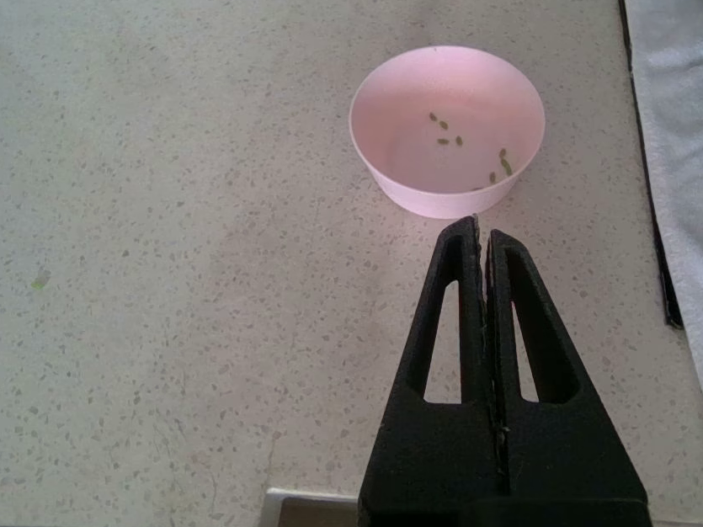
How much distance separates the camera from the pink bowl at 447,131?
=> approx. 37 cm
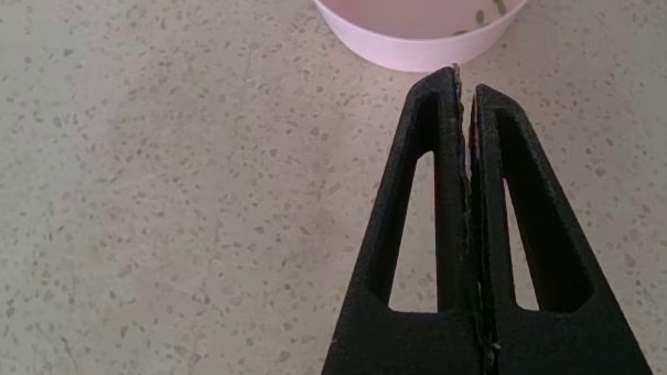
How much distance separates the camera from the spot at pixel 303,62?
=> approx. 34 cm
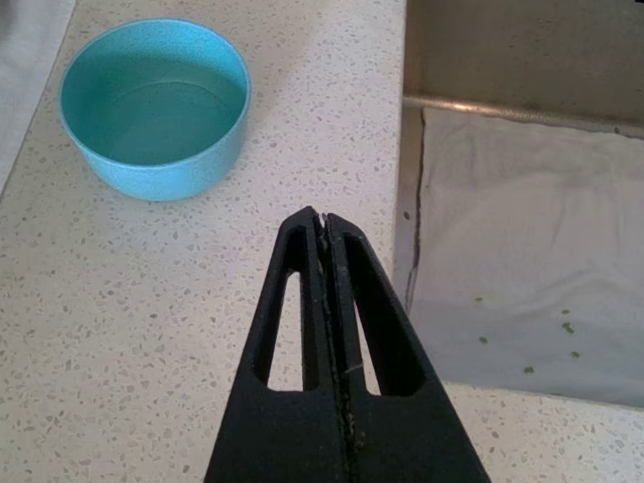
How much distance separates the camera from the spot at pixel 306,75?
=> approx. 39 cm
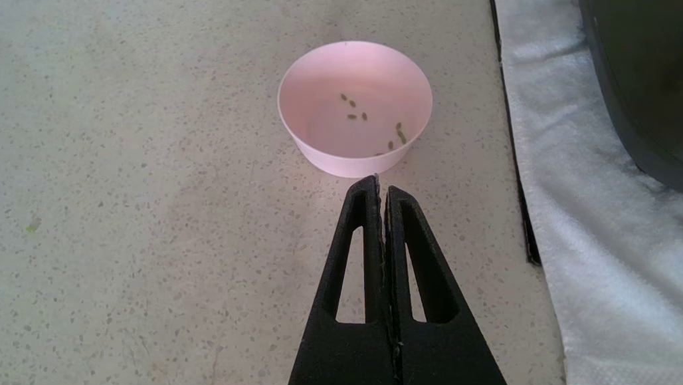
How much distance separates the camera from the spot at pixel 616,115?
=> approx. 28 cm
